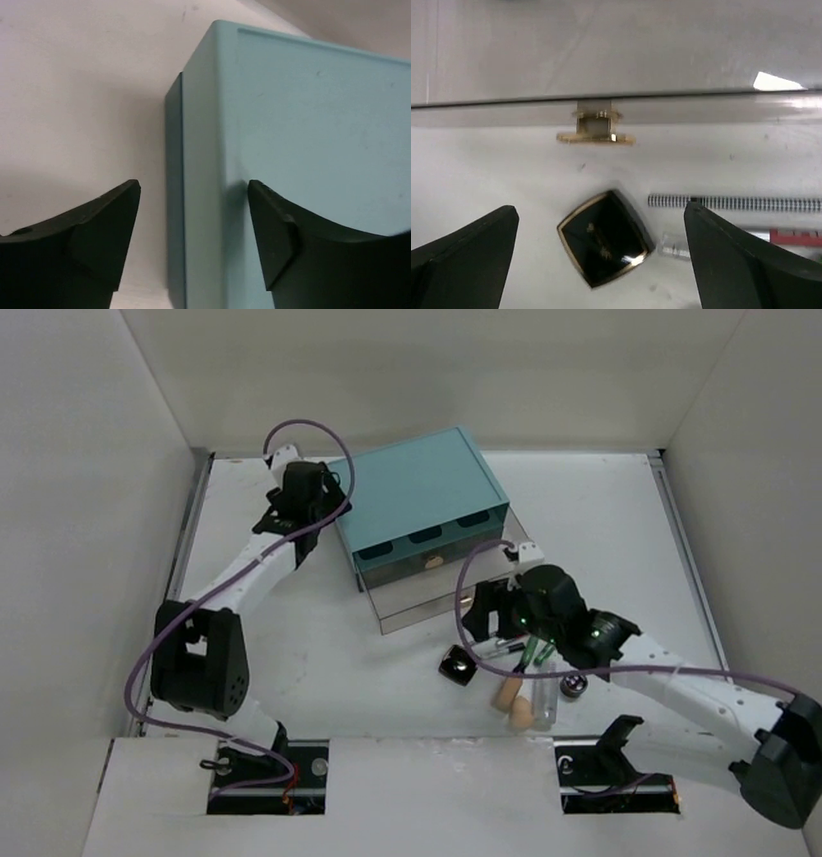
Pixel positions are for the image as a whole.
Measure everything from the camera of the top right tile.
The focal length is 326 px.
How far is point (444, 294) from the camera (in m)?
0.085
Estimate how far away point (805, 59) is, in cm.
23.6
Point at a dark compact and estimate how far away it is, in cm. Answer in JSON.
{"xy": [601, 238], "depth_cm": 26.7}
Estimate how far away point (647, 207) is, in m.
0.272
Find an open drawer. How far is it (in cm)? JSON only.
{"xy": [717, 108], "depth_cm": 25.7}
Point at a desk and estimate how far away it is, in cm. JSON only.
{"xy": [446, 176], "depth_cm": 35.0}
